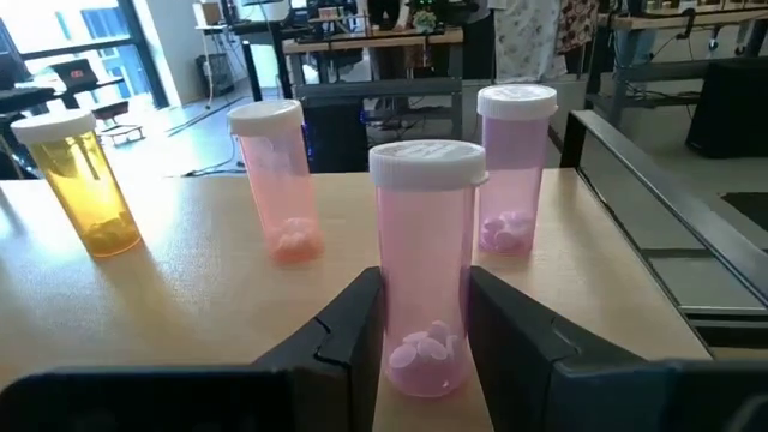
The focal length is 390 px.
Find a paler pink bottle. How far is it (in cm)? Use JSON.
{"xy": [275, 180], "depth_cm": 14.7}
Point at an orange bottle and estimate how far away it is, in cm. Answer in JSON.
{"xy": [82, 181], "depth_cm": 16.3}
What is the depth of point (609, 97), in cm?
341.6
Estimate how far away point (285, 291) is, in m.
0.150
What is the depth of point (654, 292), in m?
0.131
